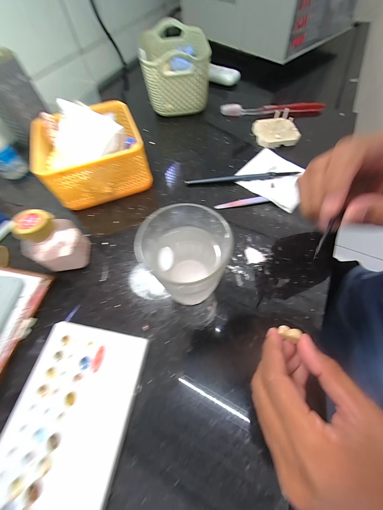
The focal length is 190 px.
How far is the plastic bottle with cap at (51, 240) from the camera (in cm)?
20.9
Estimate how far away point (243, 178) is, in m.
0.28
